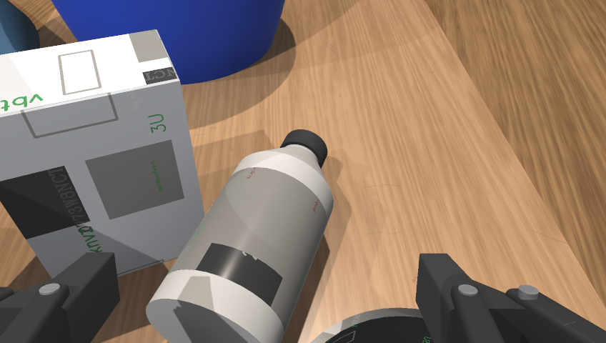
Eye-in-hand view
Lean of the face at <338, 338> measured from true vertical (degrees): 7 degrees
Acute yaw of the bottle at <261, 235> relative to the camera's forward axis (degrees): 17 degrees
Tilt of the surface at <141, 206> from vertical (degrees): 0 degrees
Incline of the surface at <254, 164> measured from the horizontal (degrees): 25 degrees
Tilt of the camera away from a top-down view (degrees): 45 degrees
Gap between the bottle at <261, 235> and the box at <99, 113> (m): 0.004 m
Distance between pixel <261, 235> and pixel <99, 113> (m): 0.087 m
